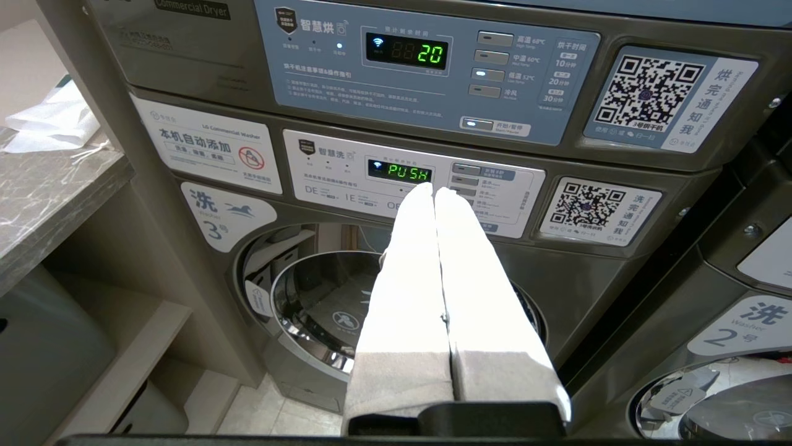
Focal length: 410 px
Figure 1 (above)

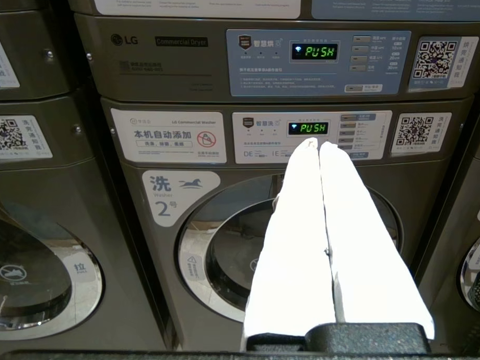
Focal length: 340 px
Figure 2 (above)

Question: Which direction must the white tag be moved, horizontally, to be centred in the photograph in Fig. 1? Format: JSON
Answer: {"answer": "left"}

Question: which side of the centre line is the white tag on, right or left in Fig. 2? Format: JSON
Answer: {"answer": "left"}

